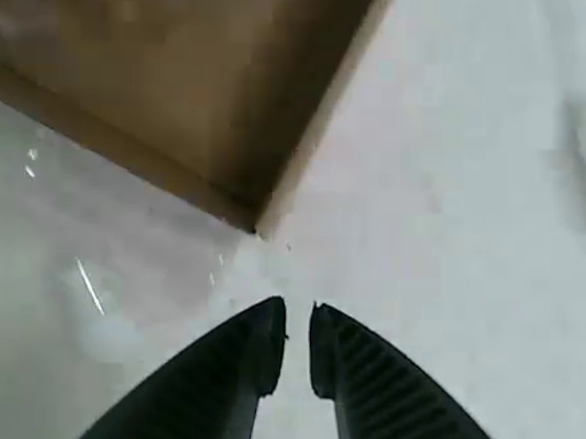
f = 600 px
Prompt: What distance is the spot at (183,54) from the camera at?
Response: Roughly 24.9 cm from the viewpoint.

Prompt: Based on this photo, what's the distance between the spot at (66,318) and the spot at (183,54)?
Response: roughly 12.0 cm

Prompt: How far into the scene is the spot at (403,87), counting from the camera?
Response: I'd estimate 24.0 cm.

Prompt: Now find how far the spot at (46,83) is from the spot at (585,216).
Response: Roughly 22.3 cm in a straight line.

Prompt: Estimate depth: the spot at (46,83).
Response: Roughly 25.2 cm.

